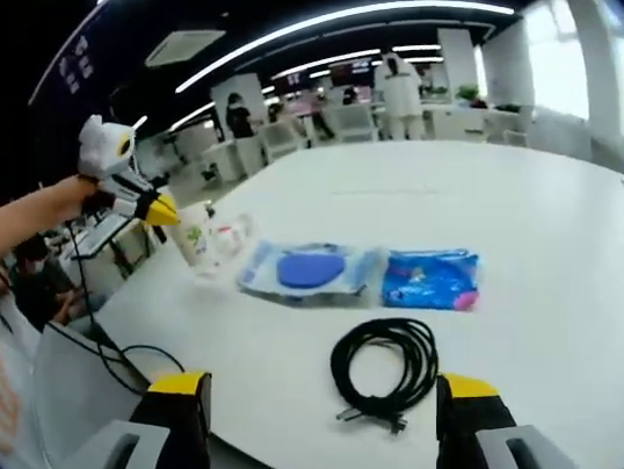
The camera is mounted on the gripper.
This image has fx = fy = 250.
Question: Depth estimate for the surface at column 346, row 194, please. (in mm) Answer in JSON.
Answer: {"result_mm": 612}

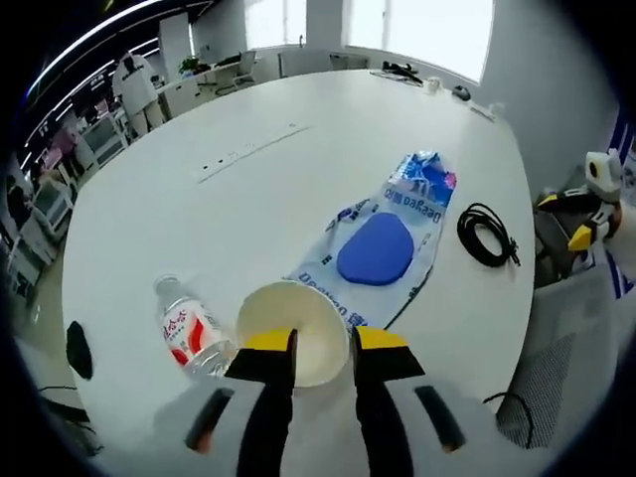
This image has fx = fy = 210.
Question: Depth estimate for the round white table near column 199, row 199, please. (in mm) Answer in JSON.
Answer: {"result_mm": 298}

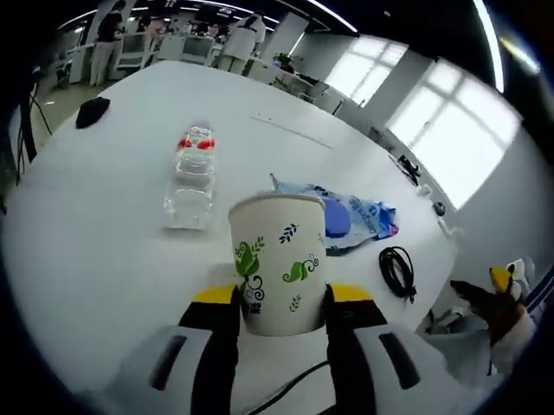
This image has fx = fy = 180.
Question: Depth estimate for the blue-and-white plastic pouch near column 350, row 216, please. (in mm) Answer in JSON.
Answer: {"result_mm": 318}

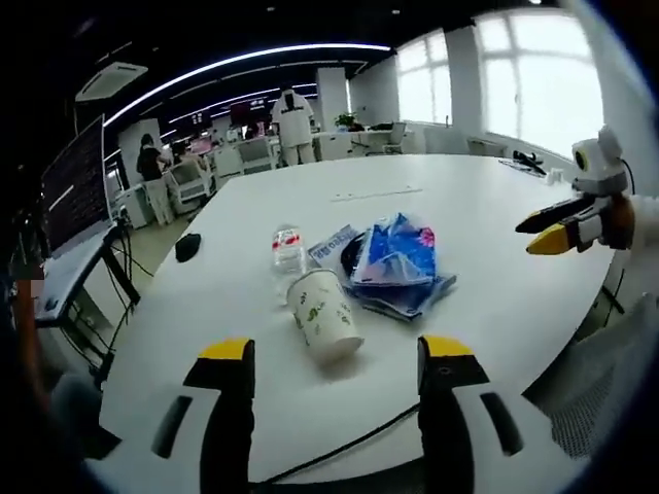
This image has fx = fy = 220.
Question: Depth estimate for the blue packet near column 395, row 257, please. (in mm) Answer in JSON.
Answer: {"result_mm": 240}

